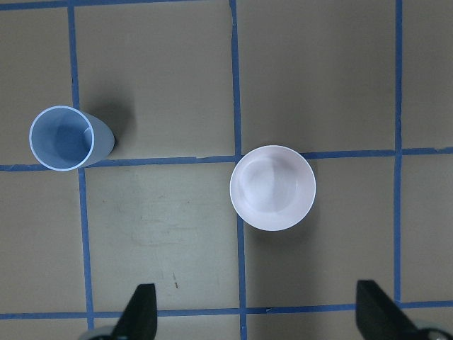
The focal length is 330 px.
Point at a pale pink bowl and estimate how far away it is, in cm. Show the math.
Location: (272, 187)
Edge pixels: (229, 188), (316, 188)
Size in pixels = 316 - 229 = 87 px
Real size ≈ 12.1 cm
Depth = focal length × real size / size in pixels = 330 × 12.1 / 87 = 45.9 cm
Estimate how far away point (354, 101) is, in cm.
48.8
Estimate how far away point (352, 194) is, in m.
0.50
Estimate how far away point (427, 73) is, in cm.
48.3
